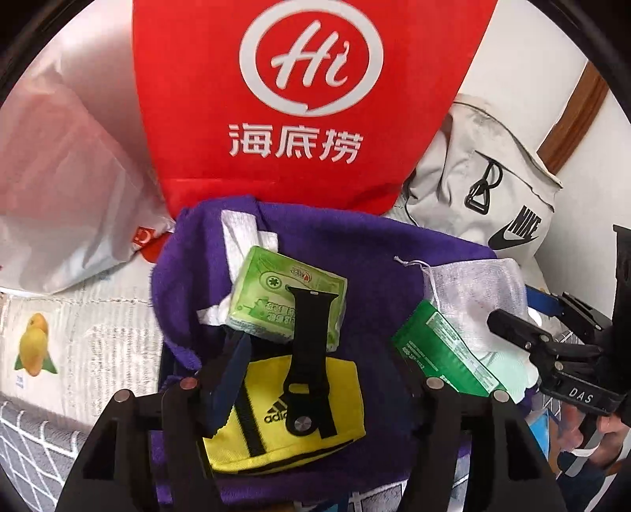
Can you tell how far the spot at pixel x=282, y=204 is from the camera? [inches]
7.6in
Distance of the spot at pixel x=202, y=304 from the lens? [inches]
6.1in
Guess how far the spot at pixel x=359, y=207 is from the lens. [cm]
22.2cm
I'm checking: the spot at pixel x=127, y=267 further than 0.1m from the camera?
yes
